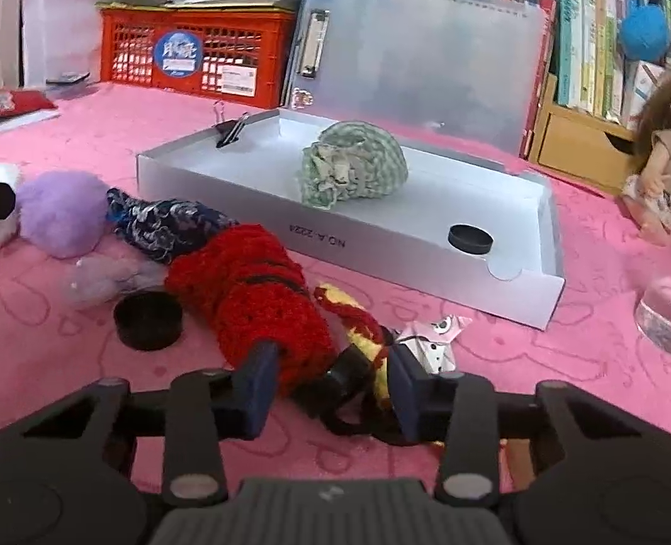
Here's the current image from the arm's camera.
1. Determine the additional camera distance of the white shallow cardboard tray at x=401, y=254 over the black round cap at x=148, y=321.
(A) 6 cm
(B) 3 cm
A
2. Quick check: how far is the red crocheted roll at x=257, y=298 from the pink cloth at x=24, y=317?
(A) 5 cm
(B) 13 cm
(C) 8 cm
B
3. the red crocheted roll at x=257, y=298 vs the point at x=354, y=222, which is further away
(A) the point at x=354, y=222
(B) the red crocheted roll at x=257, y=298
A
